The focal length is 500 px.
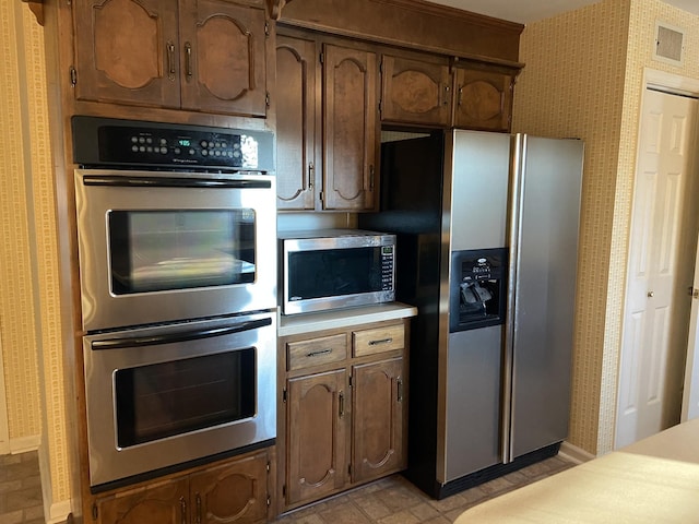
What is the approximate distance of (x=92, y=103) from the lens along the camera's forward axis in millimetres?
1686

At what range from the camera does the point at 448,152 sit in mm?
2357

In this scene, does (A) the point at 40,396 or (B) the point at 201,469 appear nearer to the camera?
(B) the point at 201,469

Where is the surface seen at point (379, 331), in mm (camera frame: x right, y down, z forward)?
(152, 351, 2523)

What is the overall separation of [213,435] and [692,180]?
3125 millimetres

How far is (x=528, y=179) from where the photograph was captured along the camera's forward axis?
8.45 ft

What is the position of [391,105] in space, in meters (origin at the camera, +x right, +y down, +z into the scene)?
(0.23, -0.86, 2.74)

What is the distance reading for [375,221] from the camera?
2875mm

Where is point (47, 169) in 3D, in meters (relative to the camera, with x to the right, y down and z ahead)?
(-1.35, -0.41, 2.23)

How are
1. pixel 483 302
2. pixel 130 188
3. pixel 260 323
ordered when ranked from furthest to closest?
pixel 483 302 > pixel 260 323 > pixel 130 188

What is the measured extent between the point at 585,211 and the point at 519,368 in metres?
0.99

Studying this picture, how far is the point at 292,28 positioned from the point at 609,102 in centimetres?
174

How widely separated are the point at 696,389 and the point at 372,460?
2.15 m

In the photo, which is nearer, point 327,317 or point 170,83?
point 170,83

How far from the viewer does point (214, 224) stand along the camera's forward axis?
1.94m

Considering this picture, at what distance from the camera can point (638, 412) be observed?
3041 millimetres

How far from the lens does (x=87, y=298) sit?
1.71 m

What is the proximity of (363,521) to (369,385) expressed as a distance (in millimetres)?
632

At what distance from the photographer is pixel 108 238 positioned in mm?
1713

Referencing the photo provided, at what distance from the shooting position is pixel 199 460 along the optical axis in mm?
1997

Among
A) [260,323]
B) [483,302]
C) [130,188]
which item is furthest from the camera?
[483,302]

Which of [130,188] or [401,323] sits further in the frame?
[401,323]

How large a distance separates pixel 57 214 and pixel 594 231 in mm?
2645
